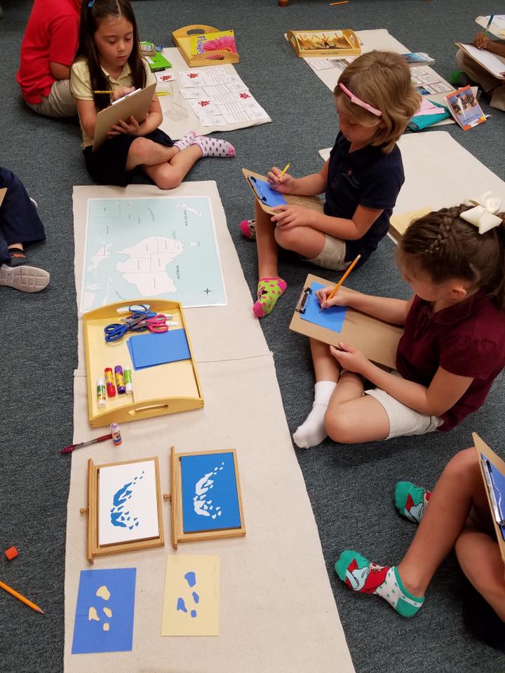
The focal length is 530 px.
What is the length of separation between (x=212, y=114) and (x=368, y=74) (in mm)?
995

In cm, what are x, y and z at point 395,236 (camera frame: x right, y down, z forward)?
(45, -31, 165)

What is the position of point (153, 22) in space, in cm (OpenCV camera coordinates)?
(-48, -152, 254)

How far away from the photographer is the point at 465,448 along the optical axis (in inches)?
46.1

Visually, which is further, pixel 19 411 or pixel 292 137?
pixel 292 137

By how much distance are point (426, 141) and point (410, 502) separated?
1499mm

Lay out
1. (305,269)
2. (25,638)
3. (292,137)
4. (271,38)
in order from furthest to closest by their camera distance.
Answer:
(271,38) → (292,137) → (305,269) → (25,638)

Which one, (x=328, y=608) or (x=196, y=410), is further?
(x=196, y=410)

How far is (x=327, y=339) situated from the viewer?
120 centimetres

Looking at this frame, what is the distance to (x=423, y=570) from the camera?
0.92 metres

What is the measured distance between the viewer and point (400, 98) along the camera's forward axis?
1.16 m

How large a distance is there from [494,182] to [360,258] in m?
0.77

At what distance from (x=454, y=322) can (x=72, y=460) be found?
2.59 ft

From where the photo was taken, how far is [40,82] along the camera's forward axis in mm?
1841

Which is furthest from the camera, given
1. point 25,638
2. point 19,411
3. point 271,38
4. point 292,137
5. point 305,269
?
point 271,38

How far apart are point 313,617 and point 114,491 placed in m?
0.43

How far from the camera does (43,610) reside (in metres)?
0.90

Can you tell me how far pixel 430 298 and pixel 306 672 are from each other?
663 mm

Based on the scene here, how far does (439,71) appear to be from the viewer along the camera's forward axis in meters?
2.42

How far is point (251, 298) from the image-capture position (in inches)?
55.4

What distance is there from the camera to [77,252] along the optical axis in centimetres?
147

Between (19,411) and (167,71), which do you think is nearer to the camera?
(19,411)

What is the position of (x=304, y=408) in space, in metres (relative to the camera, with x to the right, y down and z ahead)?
(0.12, 0.16, 1.20)
